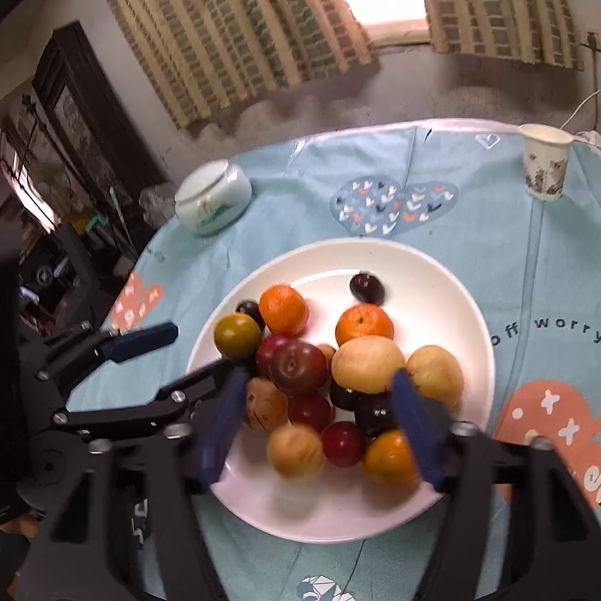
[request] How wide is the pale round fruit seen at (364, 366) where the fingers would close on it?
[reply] About 1.8 in.
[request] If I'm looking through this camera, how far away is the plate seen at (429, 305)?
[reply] About 8.7 in.
